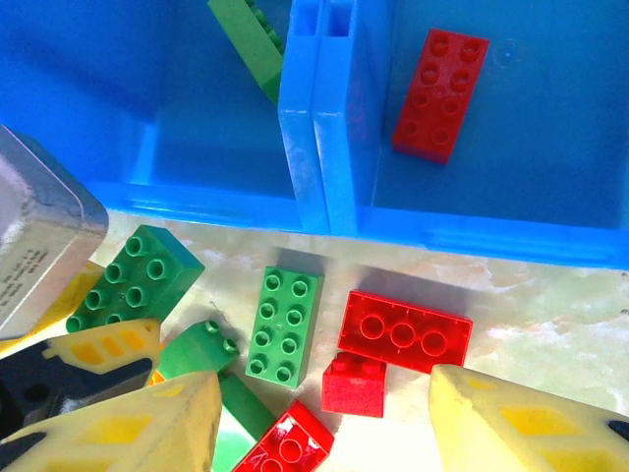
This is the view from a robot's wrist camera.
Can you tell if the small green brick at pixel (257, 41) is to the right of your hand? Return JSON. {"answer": false}
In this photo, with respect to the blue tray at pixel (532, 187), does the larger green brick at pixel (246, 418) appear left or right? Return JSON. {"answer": "left"}
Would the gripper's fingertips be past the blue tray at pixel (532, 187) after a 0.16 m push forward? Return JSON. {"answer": true}
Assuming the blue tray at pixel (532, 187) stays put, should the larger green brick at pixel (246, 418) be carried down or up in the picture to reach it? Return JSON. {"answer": "up"}
